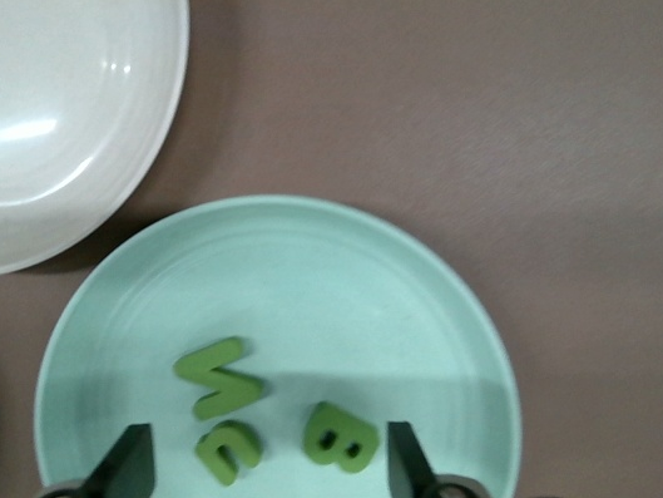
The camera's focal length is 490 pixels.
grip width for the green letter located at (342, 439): 3.1 cm
